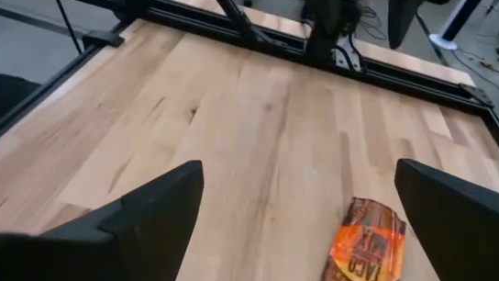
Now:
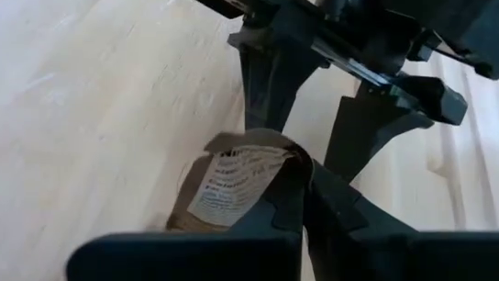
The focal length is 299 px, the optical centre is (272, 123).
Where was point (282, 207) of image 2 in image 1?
on the gripper
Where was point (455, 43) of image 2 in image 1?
moved
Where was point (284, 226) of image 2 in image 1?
on the gripper
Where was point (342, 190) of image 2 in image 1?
on the gripper
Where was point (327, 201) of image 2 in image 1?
on the gripper
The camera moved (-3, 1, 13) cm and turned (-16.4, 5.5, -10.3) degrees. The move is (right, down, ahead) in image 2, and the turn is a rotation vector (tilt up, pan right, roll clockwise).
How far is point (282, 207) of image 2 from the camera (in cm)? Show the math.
Match in image 1: it moves with the camera, so can't triangulate
Depth by eye ≈ 7.0 cm
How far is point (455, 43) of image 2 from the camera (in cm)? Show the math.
Match in image 1: it moved, so can't triangulate
Depth by eye ≈ 10.9 cm
